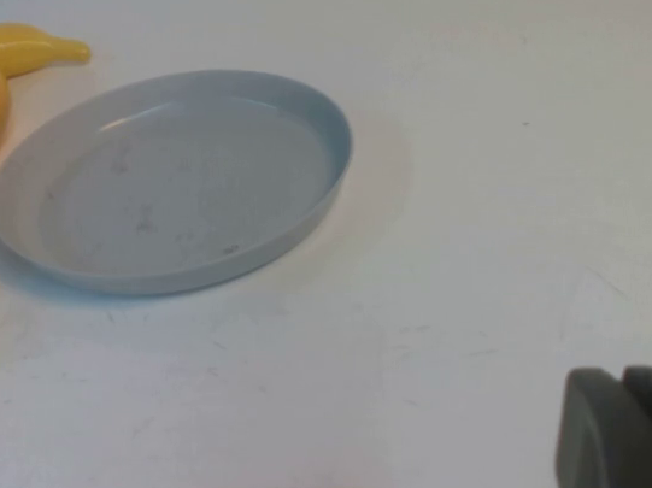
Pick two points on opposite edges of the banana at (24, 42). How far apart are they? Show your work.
True span ≈ 3.4 cm
Edges: (24, 24), (24, 72)
Span in pixels = 72 − 24 = 48 px
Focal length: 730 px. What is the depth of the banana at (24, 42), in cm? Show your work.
Depth = focal length × true span ÷ span in pixels = 730 × 3.4 ÷ 48 = 51.7 cm
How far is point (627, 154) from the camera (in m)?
0.38
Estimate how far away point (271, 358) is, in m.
0.30
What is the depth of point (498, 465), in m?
0.25
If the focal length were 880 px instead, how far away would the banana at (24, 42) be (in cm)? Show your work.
Depth = focal length × true span ÷ span in pixels = 880 × 3.4 ÷ 48 = 62.3 cm
